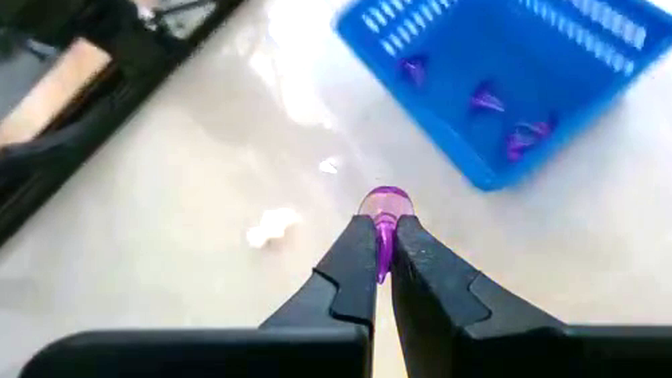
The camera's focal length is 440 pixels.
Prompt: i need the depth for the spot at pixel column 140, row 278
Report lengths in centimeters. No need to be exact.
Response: 37 cm

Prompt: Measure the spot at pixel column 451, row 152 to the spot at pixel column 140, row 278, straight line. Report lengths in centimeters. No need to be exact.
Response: 29 cm

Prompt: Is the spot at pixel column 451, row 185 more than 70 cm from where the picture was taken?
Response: No

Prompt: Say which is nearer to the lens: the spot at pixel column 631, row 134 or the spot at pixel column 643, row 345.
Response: The spot at pixel column 643, row 345

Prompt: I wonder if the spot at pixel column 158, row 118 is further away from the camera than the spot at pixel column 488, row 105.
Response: Yes

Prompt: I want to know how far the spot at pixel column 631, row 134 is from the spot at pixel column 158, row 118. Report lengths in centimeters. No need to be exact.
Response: 39 cm

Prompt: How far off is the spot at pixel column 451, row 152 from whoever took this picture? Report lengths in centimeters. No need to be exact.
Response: 21 cm

